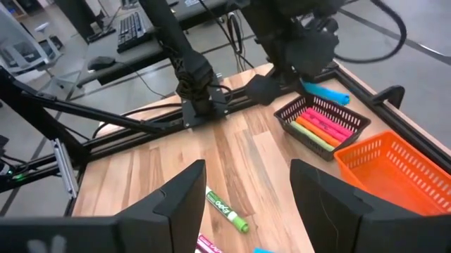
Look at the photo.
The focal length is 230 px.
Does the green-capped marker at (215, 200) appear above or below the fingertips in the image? below
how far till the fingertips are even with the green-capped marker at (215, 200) roughly 10.3 in
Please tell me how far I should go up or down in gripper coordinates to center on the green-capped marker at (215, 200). 8.9 in down
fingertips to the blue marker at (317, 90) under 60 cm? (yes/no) yes
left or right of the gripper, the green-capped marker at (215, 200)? left
